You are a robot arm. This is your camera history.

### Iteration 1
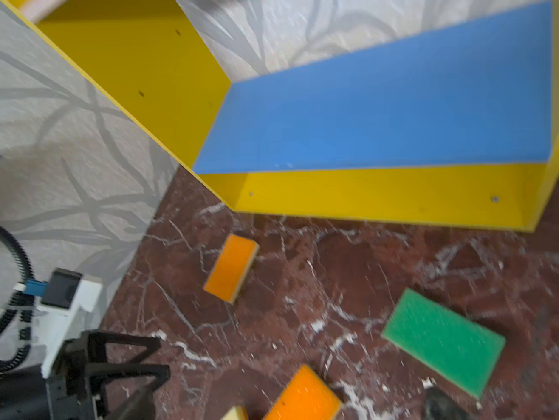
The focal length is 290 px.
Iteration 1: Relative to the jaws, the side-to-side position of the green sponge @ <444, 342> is one hundred eighty-five millimetres to the right.

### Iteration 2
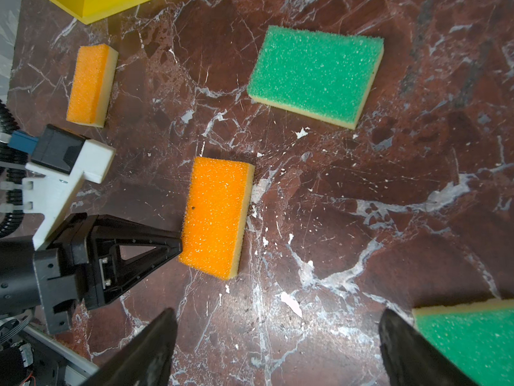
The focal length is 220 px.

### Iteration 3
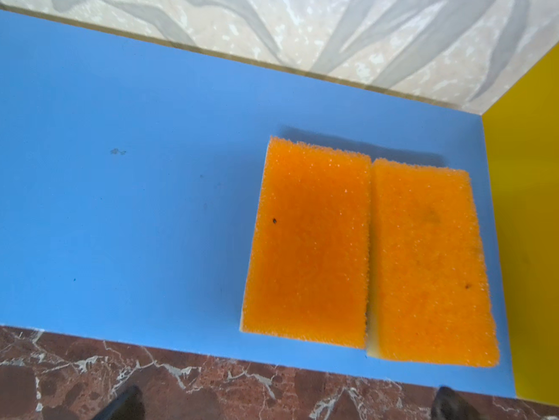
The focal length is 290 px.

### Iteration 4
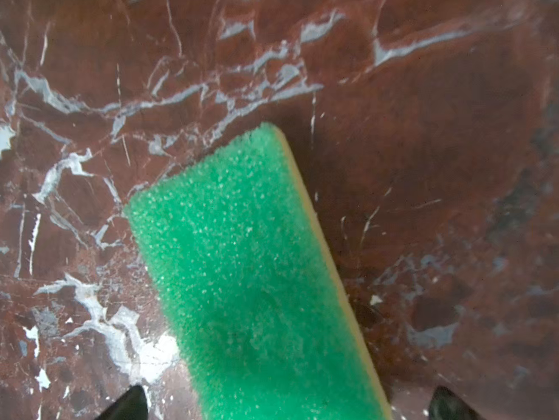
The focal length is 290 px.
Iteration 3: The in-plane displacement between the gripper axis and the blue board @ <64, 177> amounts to one hundred forty-two millimetres to the left and thirty-seven millimetres up.
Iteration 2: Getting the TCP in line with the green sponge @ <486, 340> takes one hundred thirty-eight millimetres to the right and fifty-seven millimetres down.
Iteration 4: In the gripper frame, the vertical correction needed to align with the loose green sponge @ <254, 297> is twenty-one millimetres up.
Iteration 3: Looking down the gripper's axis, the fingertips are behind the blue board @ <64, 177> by one hundred fourteen millimetres.
